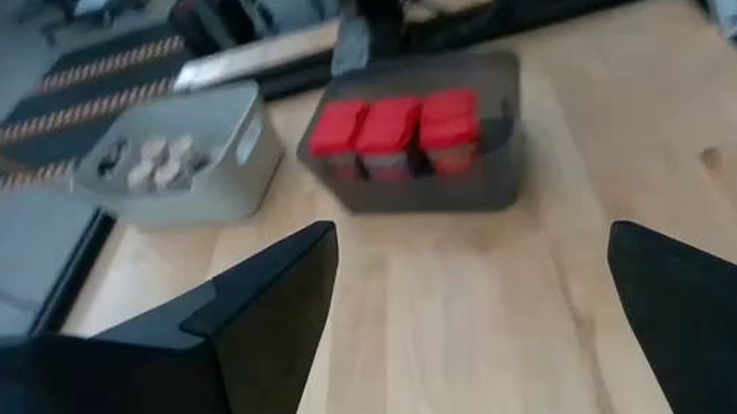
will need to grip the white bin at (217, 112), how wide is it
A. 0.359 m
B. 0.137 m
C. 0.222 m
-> C.
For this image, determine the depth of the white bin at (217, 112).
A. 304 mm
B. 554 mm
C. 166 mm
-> B.
